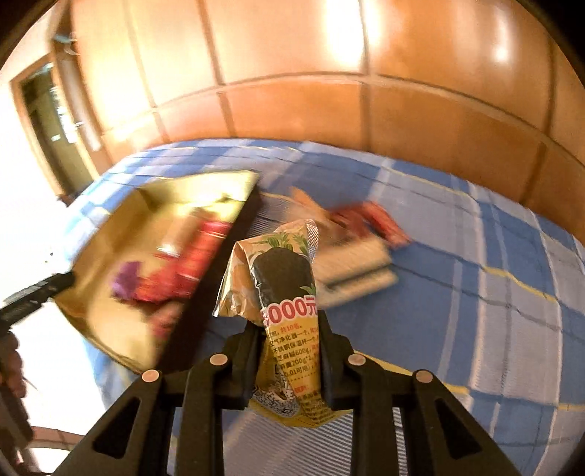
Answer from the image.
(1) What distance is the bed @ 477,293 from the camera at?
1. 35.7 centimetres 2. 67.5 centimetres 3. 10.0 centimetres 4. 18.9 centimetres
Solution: 4
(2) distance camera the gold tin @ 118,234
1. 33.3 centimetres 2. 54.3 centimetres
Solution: 1
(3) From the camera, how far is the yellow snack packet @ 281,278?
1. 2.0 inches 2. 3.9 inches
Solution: 2
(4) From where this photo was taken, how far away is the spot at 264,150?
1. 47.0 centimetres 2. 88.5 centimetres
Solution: 1
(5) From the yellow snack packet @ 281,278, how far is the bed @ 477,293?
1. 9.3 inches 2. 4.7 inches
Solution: 1
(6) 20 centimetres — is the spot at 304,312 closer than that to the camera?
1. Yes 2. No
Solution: 1
